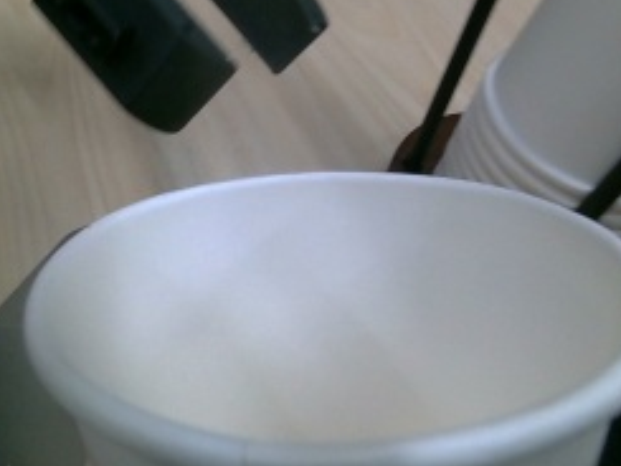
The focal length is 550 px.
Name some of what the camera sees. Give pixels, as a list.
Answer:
- cup (358, 325)

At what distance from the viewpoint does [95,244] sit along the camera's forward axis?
81 millimetres

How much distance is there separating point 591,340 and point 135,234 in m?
0.07

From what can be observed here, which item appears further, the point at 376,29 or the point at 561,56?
the point at 376,29

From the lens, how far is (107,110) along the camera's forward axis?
0.768ft

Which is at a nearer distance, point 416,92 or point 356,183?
point 356,183

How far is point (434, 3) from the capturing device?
1.061 feet

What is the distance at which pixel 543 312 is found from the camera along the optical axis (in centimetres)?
8.7

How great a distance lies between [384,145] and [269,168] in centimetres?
5.4

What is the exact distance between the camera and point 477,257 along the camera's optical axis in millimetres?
94

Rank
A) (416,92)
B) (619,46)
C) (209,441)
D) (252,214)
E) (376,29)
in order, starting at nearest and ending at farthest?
(209,441), (252,214), (619,46), (416,92), (376,29)

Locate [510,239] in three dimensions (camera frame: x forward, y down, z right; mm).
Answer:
(92, 1, 32)

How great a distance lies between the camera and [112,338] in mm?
79

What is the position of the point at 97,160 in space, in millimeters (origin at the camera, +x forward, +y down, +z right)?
(216, -29, -86)

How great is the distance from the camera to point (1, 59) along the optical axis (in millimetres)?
242

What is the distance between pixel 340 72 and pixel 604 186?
0.517 ft

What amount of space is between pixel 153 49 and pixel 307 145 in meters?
0.14

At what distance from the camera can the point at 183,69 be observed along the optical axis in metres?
0.10
